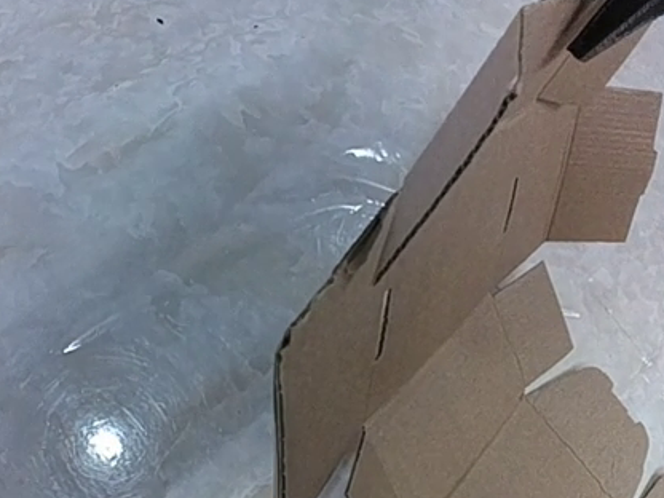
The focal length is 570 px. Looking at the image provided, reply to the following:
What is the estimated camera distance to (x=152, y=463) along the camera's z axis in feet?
0.75

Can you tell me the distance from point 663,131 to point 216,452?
42.3 cm

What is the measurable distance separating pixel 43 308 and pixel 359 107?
8.59 inches

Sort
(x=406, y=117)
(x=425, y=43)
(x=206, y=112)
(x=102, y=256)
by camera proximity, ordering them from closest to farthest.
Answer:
1. (x=102, y=256)
2. (x=206, y=112)
3. (x=406, y=117)
4. (x=425, y=43)

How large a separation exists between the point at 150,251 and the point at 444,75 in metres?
0.23

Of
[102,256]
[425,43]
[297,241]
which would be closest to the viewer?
[102,256]

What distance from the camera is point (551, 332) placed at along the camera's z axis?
0.30m

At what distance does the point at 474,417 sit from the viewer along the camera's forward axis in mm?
263

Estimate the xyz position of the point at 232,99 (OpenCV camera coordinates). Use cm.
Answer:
(-5.8, -9.0, 32.6)

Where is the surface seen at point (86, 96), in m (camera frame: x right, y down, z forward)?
(-0.144, -0.092, 0.305)

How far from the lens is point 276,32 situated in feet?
1.18

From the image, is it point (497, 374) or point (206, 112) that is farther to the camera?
point (206, 112)

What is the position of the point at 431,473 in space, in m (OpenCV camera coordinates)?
(0.048, 0.103, 0.246)

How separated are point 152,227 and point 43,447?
12.3cm

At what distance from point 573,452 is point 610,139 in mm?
164

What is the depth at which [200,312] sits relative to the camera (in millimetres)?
265

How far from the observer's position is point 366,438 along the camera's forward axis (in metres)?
0.24

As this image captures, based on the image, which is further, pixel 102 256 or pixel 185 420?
pixel 102 256

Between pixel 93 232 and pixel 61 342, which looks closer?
pixel 61 342

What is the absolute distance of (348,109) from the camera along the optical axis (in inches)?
13.45

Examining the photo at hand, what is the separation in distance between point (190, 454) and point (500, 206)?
173 millimetres

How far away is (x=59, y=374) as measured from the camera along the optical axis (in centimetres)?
23.6

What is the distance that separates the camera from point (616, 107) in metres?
0.26
